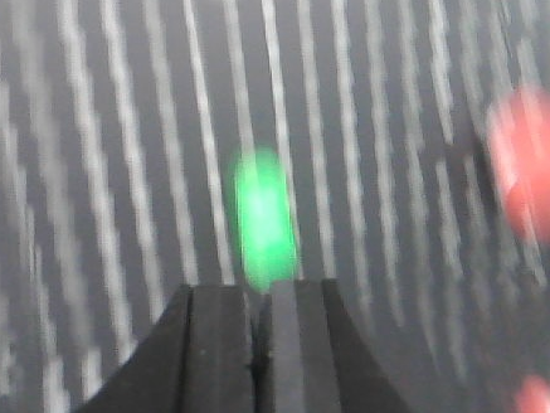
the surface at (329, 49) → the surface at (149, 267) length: 4.6 in.
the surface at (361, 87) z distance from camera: 10.5 in.
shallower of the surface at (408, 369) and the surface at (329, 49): The surface at (329, 49).
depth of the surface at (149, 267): 10.0 in.
